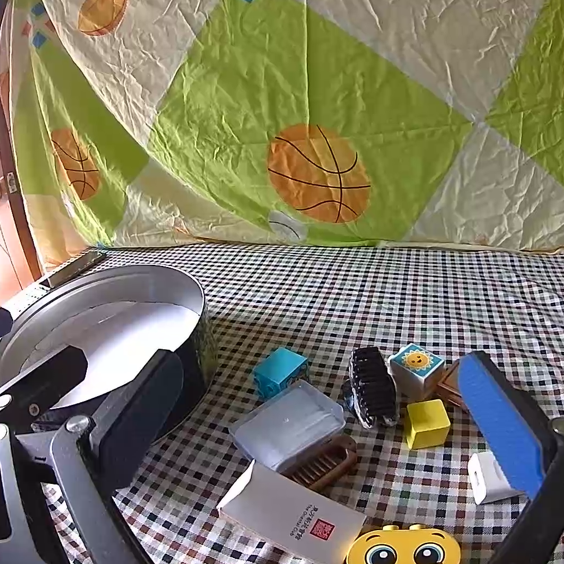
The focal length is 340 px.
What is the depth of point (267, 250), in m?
0.566
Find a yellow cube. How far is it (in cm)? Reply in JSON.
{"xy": [428, 423], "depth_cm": 21.3}
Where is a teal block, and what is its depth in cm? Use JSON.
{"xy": [280, 371], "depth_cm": 26.8}
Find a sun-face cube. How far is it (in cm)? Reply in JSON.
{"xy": [417, 369], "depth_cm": 25.8}
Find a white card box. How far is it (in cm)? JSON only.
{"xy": [289, 513], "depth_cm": 14.6}
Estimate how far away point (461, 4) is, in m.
0.341
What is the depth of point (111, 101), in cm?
48.1
